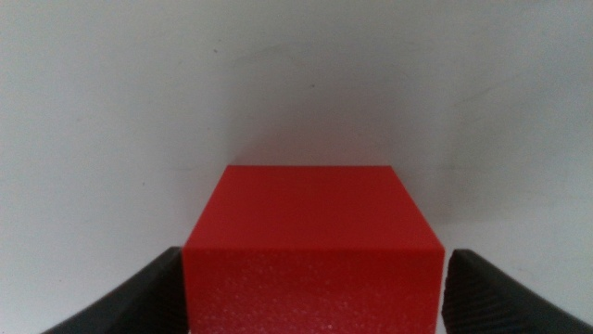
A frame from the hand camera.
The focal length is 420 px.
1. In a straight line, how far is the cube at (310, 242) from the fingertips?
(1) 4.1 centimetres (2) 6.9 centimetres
(1)
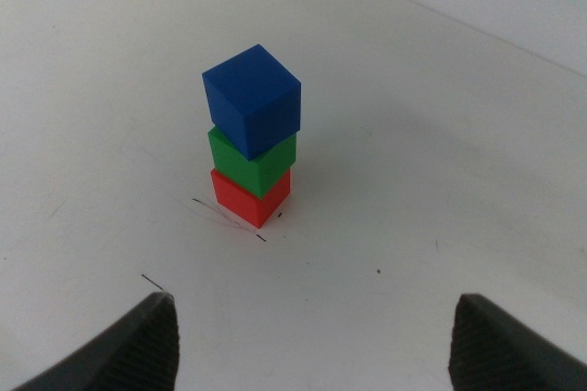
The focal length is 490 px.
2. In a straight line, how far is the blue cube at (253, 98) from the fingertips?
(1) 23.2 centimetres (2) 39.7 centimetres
(1)
